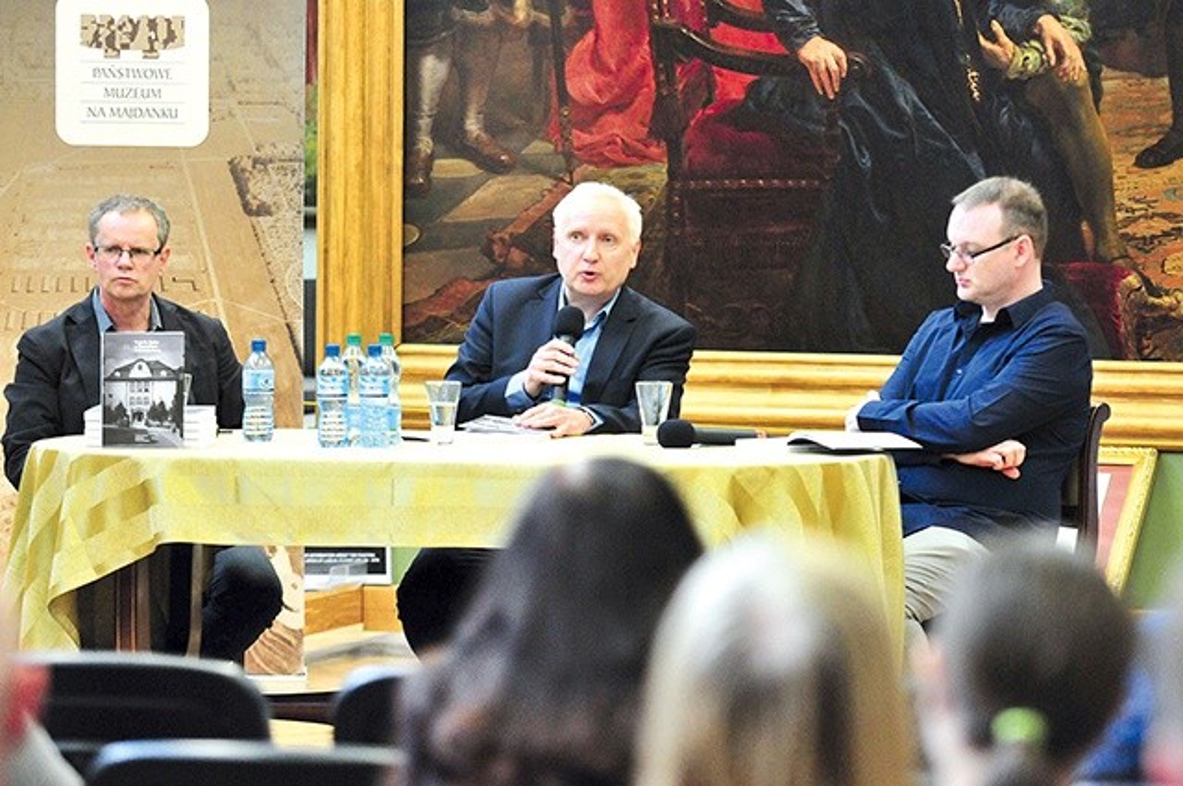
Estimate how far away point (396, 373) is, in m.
8.64
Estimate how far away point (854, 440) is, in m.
8.50
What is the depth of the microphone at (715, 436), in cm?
847.7
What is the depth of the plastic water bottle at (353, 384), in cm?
875.4
